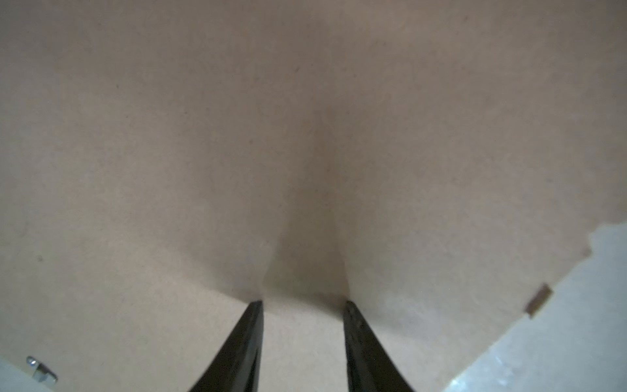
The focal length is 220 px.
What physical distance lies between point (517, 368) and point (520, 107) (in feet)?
0.324

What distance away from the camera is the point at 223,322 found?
0.109m

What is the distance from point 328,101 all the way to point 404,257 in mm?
64

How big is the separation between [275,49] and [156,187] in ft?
0.240

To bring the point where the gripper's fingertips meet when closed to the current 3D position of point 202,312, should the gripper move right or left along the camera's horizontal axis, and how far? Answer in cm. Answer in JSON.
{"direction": "left", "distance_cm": 4.9}

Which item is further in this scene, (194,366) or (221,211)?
(194,366)

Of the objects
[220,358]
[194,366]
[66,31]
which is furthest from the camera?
[194,366]

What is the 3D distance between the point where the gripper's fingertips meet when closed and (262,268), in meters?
0.025

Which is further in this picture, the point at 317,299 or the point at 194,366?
the point at 194,366

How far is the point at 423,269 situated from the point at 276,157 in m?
0.073

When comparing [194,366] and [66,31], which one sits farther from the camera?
[194,366]

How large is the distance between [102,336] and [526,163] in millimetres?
215

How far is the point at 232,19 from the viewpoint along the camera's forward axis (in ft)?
0.244

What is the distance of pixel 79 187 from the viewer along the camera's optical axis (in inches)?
4.03

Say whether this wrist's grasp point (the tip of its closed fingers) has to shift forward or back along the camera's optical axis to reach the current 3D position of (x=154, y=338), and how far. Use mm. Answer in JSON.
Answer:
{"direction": "forward", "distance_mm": 25}

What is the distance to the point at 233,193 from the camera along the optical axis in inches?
3.63

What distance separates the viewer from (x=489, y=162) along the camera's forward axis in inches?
2.88

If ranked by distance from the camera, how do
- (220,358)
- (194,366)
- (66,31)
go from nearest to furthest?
1. (220,358)
2. (66,31)
3. (194,366)

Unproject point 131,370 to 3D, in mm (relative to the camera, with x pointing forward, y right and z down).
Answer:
(130, -101, 101)

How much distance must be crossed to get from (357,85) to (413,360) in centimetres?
11.3

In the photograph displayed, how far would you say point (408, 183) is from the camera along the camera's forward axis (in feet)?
0.262

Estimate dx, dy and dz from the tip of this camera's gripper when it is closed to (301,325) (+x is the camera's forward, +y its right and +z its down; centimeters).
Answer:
(1.0, 0.1, 0.9)

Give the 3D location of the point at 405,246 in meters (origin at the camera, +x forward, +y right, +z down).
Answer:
(0.087, 0.041, 0.021)

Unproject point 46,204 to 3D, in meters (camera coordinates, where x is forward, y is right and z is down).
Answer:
(0.108, -0.125, 0.007)

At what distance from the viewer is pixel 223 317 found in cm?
10.8

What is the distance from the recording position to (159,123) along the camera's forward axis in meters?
0.089

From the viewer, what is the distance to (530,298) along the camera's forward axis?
0.274 ft
